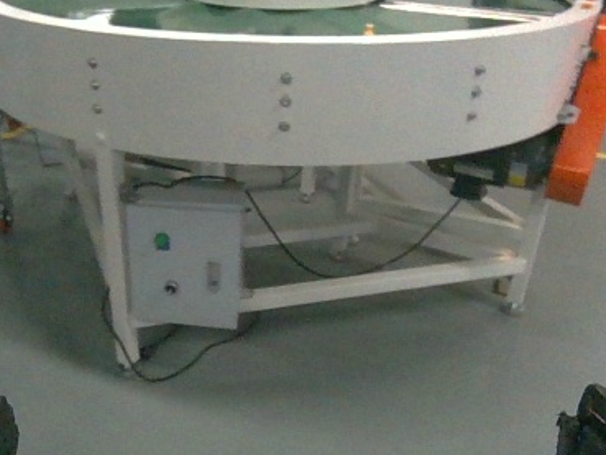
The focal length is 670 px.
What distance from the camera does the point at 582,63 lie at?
5.239 ft

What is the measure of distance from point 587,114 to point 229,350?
1.036 metres

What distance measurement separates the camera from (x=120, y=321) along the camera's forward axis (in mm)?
1562

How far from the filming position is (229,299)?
1529 mm

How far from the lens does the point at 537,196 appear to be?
1815 mm

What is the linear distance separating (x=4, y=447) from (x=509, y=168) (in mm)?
1688

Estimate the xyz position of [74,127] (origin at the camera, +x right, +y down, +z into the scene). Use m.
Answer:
(-0.475, -0.209, 1.360)

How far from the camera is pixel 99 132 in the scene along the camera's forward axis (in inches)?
52.73

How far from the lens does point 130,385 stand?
1.596m

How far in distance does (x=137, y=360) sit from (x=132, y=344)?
6.5 cm

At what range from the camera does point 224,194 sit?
147.3 cm

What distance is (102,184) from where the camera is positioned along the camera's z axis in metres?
1.396

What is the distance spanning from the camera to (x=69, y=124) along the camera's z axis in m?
1.367

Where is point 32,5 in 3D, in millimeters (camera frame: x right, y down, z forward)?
(-700, -574, 1694)

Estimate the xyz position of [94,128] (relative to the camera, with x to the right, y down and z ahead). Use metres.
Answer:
(-0.426, -0.201, 1.339)
